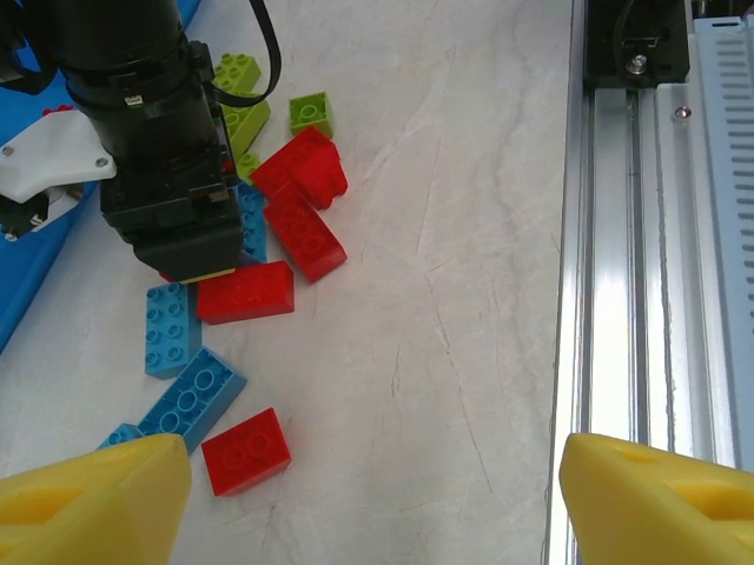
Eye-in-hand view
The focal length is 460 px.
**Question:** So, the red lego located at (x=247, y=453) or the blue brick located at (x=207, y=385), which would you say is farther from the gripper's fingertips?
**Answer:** The blue brick

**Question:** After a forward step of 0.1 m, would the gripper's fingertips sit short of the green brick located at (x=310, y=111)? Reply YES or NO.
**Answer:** YES

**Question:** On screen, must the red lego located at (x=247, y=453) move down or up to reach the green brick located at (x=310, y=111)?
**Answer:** Up

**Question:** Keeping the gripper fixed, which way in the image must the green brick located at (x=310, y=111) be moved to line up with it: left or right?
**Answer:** Right

